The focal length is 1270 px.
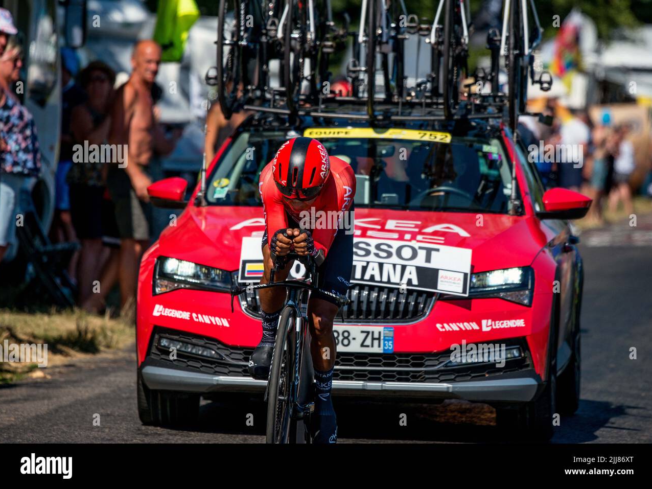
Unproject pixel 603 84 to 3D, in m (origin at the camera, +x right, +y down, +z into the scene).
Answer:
(7.47, -4.31, 34.31)

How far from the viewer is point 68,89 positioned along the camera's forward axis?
12.4m

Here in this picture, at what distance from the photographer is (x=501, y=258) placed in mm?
6964

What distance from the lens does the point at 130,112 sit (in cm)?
1076

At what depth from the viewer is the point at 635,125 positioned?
32275 mm

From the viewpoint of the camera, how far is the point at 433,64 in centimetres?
939

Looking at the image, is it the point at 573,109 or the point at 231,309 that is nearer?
the point at 231,309

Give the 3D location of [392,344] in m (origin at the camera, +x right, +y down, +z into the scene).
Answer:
(0.35, 0.52, 6.70)

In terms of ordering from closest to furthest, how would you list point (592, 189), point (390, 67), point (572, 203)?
point (572, 203), point (390, 67), point (592, 189)

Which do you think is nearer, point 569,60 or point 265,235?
point 265,235

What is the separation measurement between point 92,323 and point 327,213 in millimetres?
4981

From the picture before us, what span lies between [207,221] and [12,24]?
9.47ft

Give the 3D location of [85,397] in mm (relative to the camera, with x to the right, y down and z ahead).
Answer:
(-1532, 975, 8103)

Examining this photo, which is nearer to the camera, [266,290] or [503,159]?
[266,290]

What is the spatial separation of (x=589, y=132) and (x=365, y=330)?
60.3ft

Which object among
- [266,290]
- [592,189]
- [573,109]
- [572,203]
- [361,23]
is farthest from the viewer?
[573,109]

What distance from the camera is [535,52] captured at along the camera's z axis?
941cm

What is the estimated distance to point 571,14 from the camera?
29792 millimetres

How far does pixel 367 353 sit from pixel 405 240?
74 cm

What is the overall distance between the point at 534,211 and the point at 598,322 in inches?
194

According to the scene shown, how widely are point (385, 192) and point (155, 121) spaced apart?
362 centimetres

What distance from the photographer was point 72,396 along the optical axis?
8.14 meters

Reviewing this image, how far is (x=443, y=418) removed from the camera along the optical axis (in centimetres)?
791
